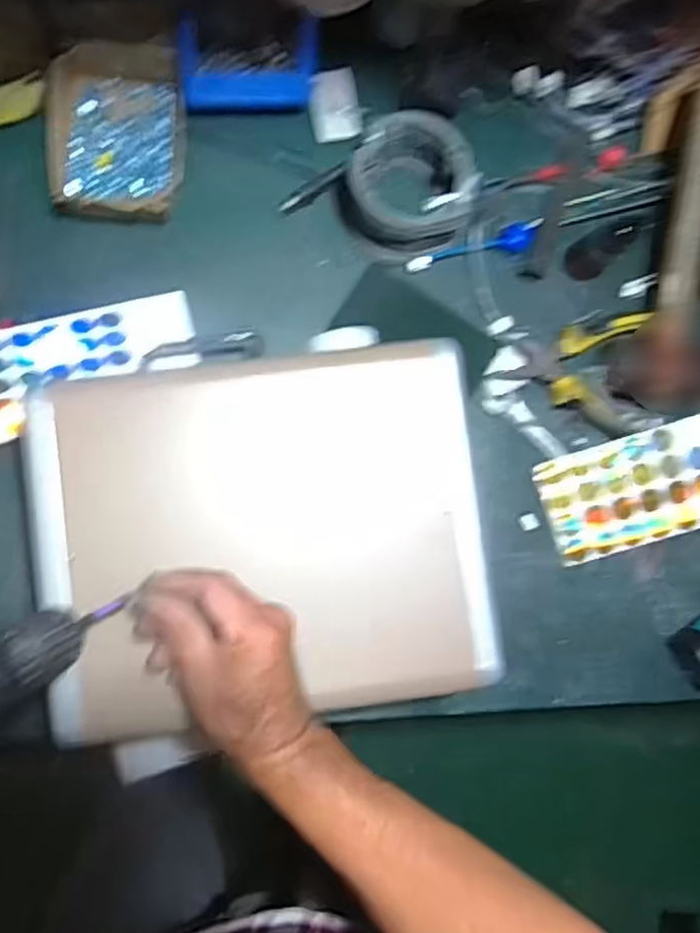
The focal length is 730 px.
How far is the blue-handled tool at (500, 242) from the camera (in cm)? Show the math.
Opposite edges: (405, 270), (541, 225)
Real span across the view ≈ 13.2 cm
Span in the image = √((541 − 405)² + (270 − 225)²) = 143 px
Distance from the camera = focal length × real span ÷ span in the image = 730 × 13.2 ÷ 143 = 67.4 cm
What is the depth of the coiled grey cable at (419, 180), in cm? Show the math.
Opposite edges: (413, 109), (413, 251)
Real span across the view ≈ 12.6 cm
Span in the image = 251 − 109 = 142 px
Distance from the camera = focal length × real span ÷ span in the image = 730 × 12.6 ÷ 142 = 64.8 cm
